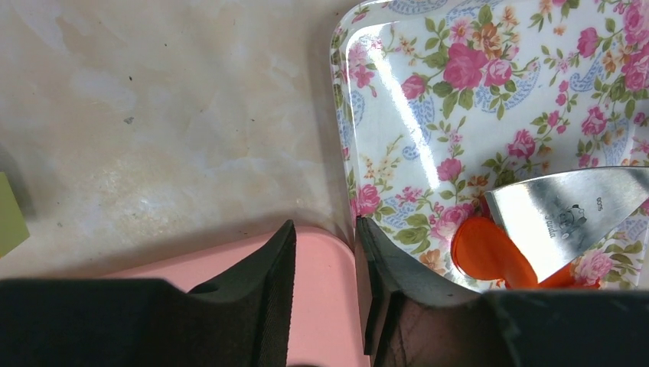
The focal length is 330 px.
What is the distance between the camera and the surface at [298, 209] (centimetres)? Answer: 18.8 centimetres
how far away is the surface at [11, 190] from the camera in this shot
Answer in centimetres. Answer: 14.4 centimetres
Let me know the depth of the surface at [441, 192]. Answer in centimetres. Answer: 19.8 centimetres
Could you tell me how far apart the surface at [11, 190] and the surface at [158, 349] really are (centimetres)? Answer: 16.5 centimetres
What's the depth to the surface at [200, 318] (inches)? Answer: 1.7 inches
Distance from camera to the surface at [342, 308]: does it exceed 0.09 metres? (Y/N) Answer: Y
